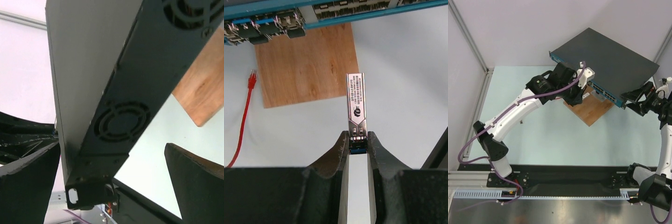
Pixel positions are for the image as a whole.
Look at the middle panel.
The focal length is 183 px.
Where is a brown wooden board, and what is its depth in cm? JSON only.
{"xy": [306, 65], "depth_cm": 40.2}
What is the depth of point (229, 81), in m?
0.397
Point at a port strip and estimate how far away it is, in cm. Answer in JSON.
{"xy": [281, 21], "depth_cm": 12.2}
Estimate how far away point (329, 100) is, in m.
0.416
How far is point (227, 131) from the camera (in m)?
0.398
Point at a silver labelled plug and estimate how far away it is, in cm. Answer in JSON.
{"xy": [356, 103], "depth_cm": 13.1}
